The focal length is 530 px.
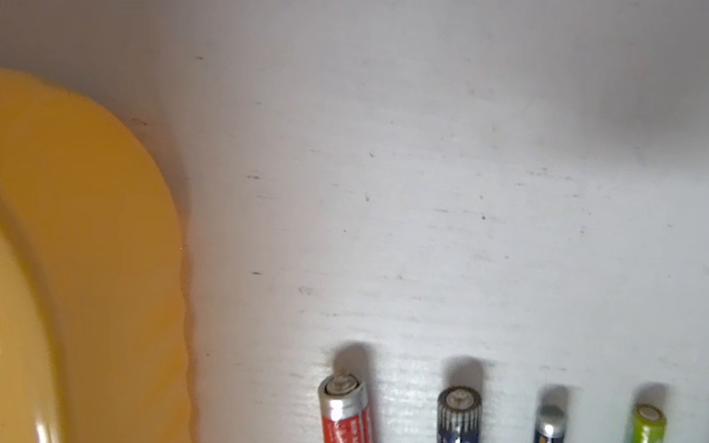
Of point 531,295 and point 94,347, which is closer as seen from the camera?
point 94,347

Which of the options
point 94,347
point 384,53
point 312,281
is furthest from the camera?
point 312,281

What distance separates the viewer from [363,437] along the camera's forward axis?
16.3 cm

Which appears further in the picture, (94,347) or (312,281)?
(312,281)

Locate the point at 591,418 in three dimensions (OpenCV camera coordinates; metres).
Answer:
(0.073, 0.057, 0.154)

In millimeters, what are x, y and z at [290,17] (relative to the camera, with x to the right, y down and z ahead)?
(-15, -49, 144)

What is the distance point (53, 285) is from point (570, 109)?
11.7 cm

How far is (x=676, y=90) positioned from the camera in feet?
0.406

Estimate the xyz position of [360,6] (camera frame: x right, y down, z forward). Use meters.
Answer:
(0.003, -0.052, 0.139)

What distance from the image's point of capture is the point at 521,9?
0.422 feet

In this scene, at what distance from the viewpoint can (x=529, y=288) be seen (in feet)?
0.484

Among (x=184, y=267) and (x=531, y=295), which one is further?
(x=184, y=267)

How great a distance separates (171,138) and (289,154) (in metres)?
0.033

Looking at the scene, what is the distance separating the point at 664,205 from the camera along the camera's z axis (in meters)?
0.132

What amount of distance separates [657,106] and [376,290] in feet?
0.301

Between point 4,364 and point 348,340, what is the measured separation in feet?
0.351

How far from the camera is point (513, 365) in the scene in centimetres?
15.5

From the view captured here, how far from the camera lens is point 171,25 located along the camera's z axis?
5.99 inches

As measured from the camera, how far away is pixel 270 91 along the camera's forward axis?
5.92 inches

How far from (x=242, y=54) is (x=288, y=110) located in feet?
0.058

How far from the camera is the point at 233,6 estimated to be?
0.147 metres

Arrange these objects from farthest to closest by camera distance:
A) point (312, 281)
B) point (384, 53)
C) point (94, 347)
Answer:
point (312, 281) > point (384, 53) > point (94, 347)
